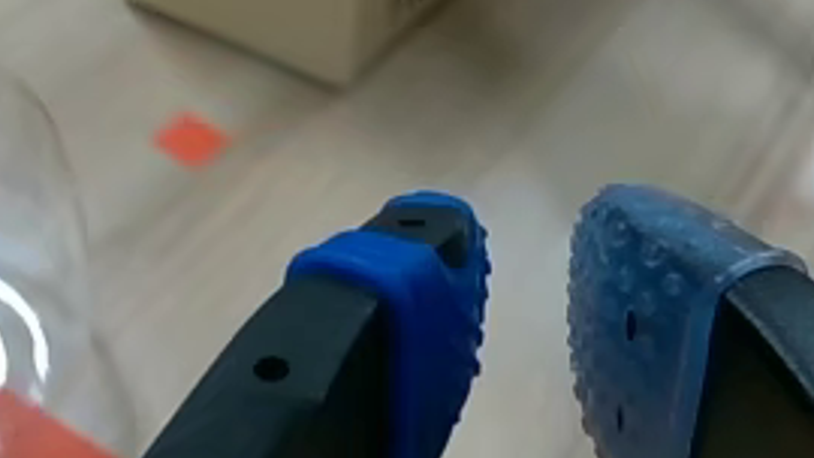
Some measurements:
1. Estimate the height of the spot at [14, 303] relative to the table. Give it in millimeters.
51 mm.
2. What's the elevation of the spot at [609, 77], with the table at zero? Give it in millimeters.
0 mm.
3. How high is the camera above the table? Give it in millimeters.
260 mm.
